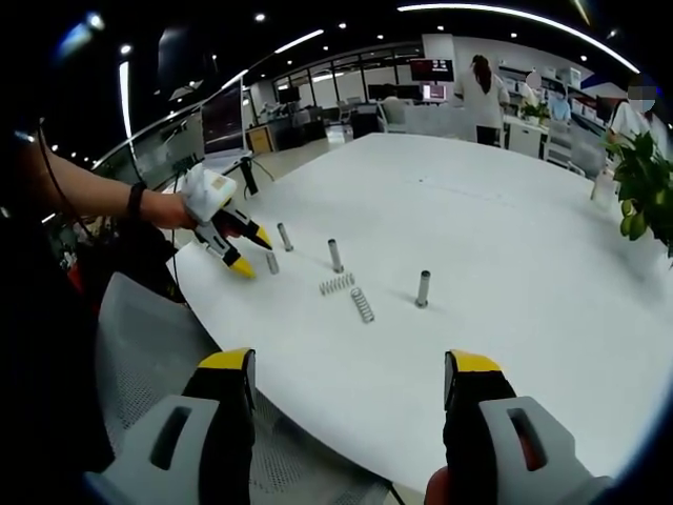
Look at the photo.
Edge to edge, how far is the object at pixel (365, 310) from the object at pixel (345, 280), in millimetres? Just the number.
23

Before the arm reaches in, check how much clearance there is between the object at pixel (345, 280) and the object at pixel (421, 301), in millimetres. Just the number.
96

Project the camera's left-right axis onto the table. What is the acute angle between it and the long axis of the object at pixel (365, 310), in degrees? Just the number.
71

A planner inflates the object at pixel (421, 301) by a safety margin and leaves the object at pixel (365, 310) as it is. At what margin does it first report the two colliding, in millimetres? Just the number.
57

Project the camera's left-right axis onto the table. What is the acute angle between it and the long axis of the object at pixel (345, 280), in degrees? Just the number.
20

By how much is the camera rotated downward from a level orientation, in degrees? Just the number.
39

